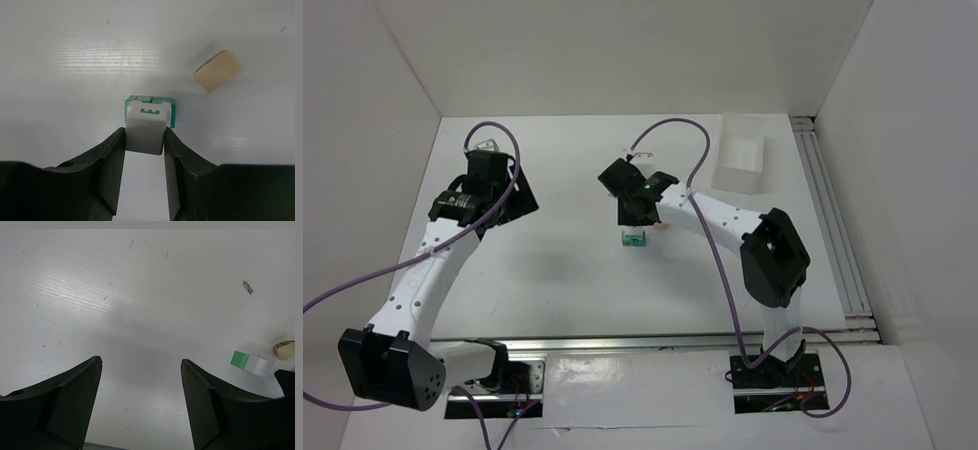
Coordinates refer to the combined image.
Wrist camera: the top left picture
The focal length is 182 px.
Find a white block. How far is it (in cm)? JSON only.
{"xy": [147, 127], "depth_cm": 13.5}
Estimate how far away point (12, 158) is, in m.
0.28
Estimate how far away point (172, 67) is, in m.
0.23
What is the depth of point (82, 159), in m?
0.08
